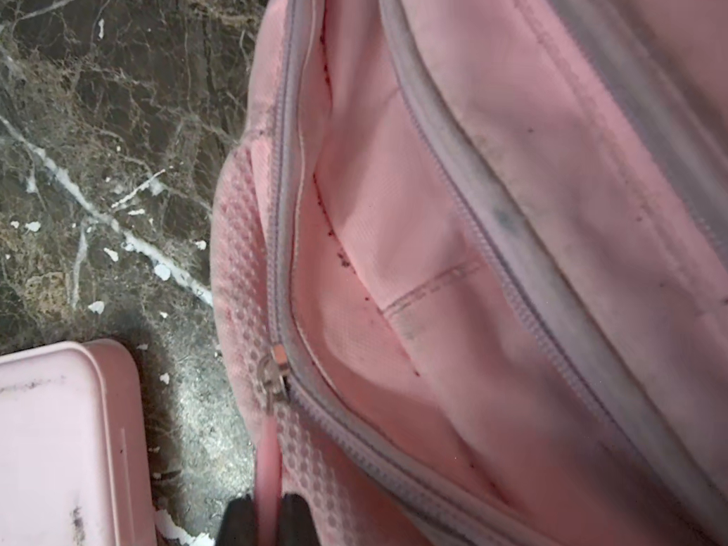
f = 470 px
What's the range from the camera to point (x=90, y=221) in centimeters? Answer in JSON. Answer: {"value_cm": 19.6}
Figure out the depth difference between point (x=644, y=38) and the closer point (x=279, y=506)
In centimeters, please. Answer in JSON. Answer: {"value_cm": 3.2}
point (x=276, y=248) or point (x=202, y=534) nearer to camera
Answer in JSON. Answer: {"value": "point (x=276, y=248)"}
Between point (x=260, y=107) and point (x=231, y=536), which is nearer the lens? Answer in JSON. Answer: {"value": "point (x=231, y=536)"}
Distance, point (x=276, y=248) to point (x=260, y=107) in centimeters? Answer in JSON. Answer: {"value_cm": 4.4}
